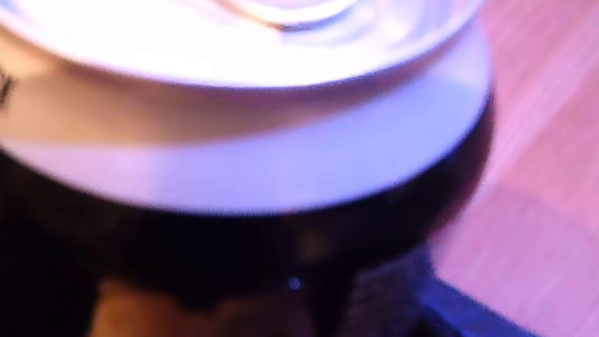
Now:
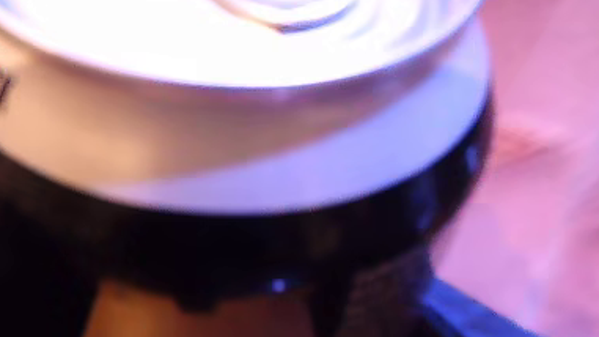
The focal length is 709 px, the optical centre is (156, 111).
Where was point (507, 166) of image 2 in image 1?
out of view
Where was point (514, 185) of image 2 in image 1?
out of view
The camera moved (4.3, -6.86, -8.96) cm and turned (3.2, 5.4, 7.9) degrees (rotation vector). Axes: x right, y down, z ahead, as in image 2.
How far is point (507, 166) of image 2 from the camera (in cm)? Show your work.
Same point in image 1: out of view, so can't triangulate
Depth by eye ≈ 36.8 cm
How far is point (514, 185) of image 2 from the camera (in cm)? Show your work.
Same point in image 1: out of view, so can't triangulate
Depth by eye ≈ 35.8 cm
